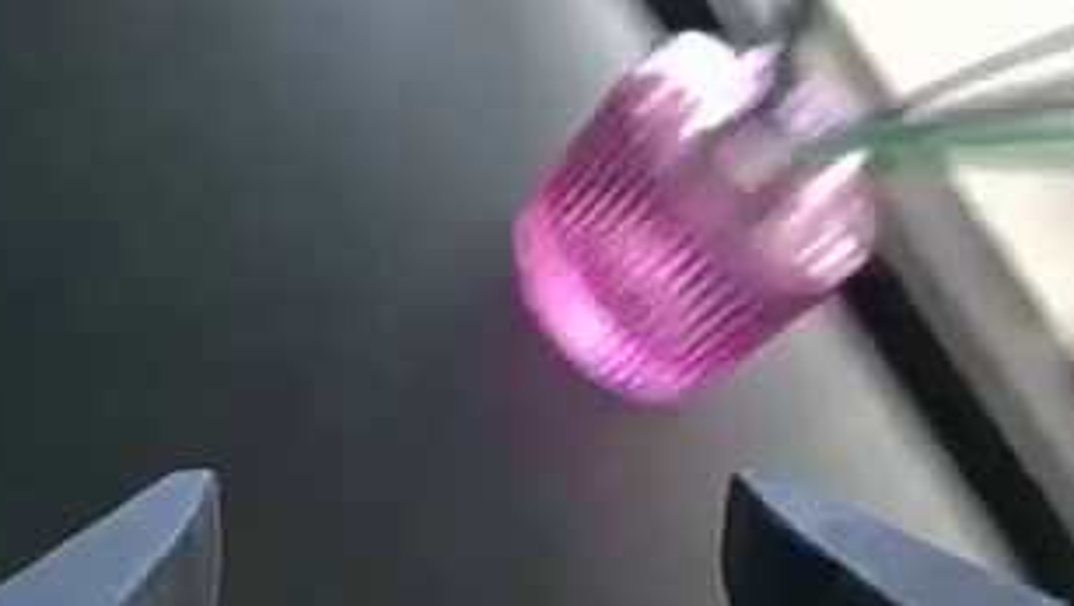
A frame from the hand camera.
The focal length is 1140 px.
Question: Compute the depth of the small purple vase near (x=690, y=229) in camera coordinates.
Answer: 24.3 cm

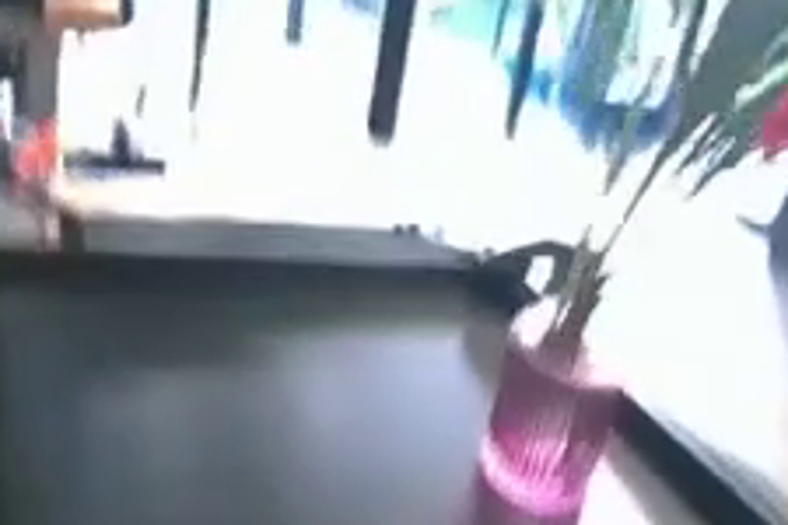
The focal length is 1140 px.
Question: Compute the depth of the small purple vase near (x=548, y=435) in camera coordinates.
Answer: 49.3 cm

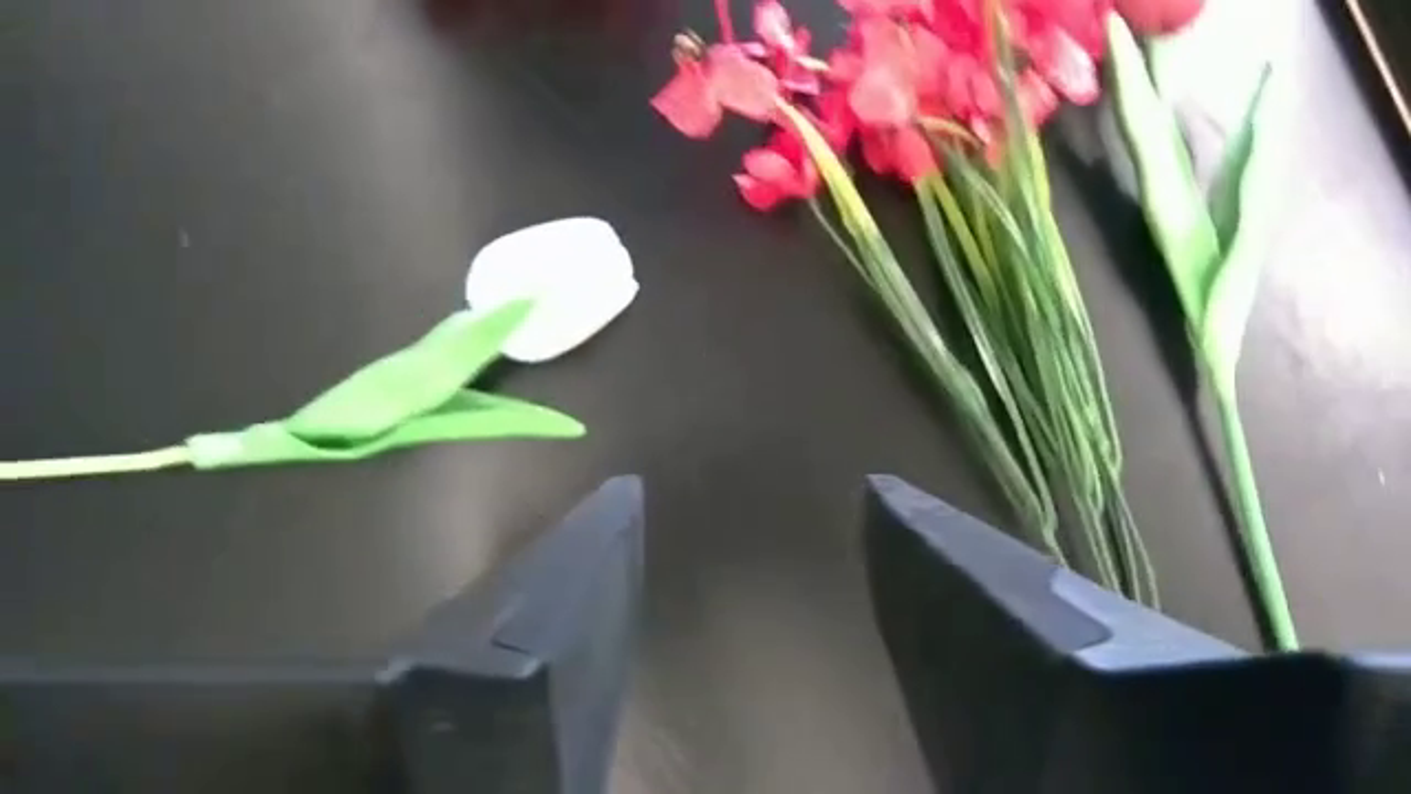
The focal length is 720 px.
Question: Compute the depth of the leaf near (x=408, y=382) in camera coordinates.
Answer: 18.8 cm

